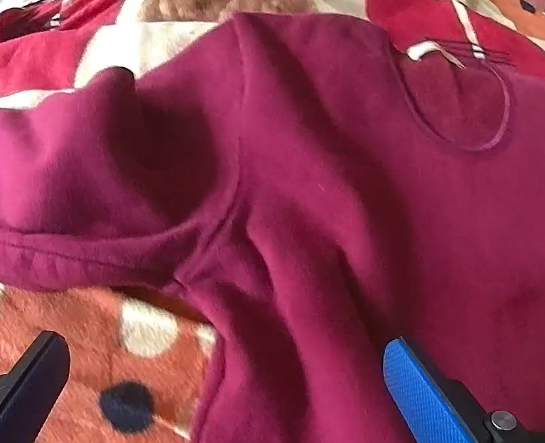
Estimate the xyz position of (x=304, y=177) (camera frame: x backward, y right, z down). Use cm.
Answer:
(-20.0, 1.7, -2.3)

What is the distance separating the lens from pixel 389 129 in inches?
8.99

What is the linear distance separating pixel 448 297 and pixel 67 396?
201 mm

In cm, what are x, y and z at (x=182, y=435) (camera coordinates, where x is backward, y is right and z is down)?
(-15.1, -3.9, 9.7)

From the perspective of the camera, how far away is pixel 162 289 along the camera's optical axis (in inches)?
7.26

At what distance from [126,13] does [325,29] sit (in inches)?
7.57

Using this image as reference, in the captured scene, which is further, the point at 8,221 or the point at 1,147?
the point at 1,147

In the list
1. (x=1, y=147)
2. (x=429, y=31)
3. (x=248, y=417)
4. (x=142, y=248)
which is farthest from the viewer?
(x=429, y=31)

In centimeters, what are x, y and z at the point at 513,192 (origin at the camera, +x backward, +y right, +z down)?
(-21.5, 15.9, -2.0)

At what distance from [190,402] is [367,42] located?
9.71 inches

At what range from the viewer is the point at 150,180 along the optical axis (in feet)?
0.650

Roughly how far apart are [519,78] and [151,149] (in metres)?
0.280

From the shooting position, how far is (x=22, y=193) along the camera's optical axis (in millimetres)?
174

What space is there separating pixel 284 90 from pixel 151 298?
0.135 metres

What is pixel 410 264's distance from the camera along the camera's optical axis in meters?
0.196

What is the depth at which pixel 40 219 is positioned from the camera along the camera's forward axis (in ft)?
0.556

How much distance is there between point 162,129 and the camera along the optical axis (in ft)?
0.711

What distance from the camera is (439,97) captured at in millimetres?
235

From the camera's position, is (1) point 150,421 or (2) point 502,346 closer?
(1) point 150,421

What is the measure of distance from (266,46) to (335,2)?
0.642ft

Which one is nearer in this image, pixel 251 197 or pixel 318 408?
pixel 318 408

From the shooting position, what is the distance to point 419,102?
0.236 m

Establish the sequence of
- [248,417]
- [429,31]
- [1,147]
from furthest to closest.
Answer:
[429,31], [1,147], [248,417]
